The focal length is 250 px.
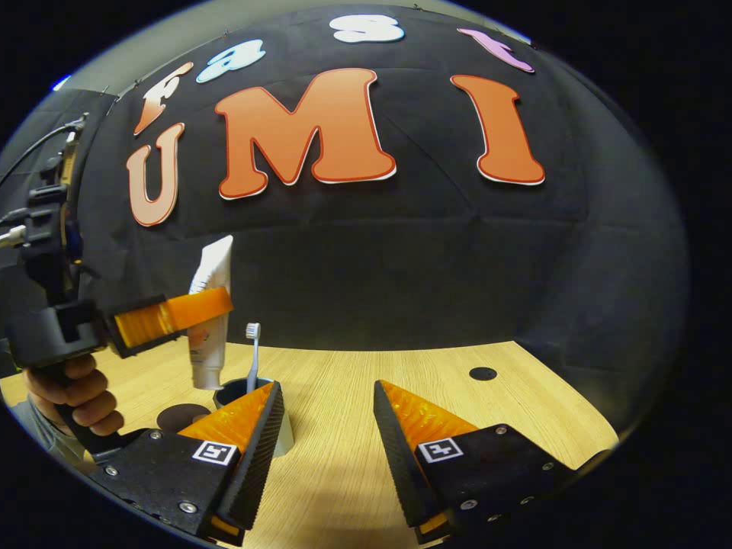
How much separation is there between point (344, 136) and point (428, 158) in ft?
0.510

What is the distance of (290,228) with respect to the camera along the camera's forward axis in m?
0.459

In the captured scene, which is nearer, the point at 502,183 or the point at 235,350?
the point at 502,183

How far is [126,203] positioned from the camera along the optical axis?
450 mm

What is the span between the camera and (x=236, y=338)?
53.7cm

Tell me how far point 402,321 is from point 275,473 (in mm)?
377

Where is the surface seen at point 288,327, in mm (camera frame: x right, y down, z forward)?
(-165, 128, 512)

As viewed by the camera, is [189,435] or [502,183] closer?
[189,435]

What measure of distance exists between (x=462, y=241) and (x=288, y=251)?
0.328 meters

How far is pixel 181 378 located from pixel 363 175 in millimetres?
546

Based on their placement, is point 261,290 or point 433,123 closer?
point 433,123

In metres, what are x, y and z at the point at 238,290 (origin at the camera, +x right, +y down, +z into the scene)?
(-0.279, 0.035, 0.503)

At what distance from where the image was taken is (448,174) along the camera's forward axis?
0.403 metres

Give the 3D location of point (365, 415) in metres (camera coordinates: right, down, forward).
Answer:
(0.008, 0.210, 0.288)

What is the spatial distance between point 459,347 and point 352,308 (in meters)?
0.246

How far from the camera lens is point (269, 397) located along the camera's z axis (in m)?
0.110

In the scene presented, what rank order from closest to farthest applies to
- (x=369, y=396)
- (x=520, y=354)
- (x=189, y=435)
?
(x=189, y=435), (x=369, y=396), (x=520, y=354)

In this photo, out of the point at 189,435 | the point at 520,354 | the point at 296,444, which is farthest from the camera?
the point at 520,354

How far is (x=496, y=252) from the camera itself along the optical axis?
0.431 m

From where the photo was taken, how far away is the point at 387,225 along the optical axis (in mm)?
442

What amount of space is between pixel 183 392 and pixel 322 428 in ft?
0.854

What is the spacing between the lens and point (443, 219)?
428 mm

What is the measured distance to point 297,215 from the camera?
1.481 ft
